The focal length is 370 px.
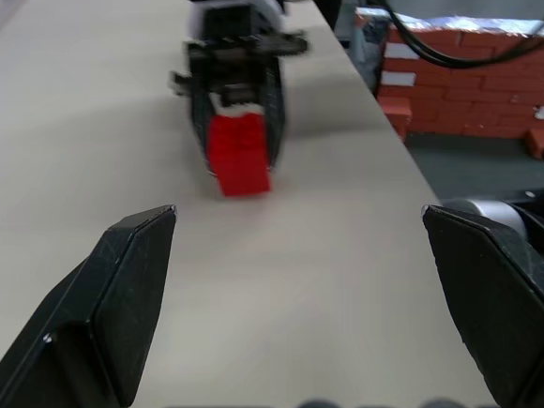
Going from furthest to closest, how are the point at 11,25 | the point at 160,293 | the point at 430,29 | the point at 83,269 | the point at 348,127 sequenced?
1. the point at 430,29
2. the point at 11,25
3. the point at 348,127
4. the point at 160,293
5. the point at 83,269

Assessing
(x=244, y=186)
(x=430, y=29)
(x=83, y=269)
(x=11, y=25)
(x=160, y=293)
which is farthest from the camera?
(x=430, y=29)

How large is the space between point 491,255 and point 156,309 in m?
0.072

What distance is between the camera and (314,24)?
0.398 m

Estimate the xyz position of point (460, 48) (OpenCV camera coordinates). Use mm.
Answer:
(560, -465, 1090)

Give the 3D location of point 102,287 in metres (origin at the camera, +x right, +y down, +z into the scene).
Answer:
(-0.029, 0.014, 0.063)

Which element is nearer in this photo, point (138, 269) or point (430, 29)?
point (138, 269)

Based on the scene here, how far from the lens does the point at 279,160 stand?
25.1 centimetres

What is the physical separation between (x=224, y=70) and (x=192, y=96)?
25 mm

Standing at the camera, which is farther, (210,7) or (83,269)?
(210,7)

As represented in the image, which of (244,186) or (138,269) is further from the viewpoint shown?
(244,186)

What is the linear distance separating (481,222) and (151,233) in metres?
0.073

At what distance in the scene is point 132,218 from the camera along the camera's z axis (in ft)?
0.297

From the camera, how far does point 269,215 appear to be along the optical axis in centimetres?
21.8

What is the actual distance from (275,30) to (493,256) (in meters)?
0.204

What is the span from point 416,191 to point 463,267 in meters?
0.154

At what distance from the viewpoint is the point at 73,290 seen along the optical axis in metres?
0.063

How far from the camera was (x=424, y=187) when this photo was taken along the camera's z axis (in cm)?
23.1

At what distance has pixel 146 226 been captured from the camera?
0.082 metres

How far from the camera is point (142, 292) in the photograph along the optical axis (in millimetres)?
76

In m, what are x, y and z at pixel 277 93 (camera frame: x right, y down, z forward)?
(0.003, -0.065, 0.218)

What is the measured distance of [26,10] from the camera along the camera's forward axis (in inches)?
19.35

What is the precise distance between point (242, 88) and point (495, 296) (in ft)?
0.651
